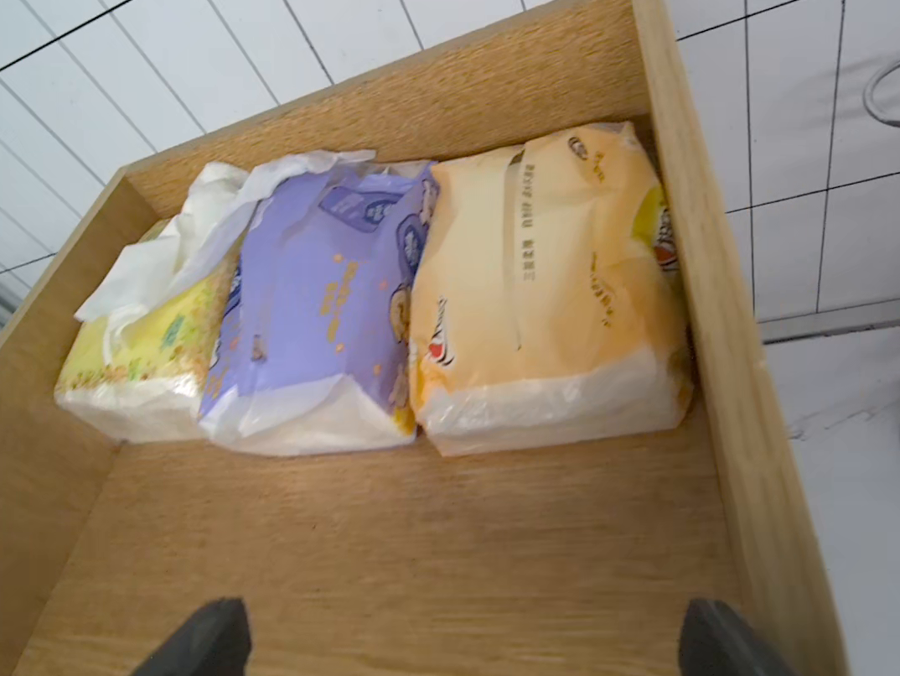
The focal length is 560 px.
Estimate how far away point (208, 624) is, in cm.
8.5
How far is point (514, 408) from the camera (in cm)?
19.6
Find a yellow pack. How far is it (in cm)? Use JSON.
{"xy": [549, 315], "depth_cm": 19.9}
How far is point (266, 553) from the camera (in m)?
0.239
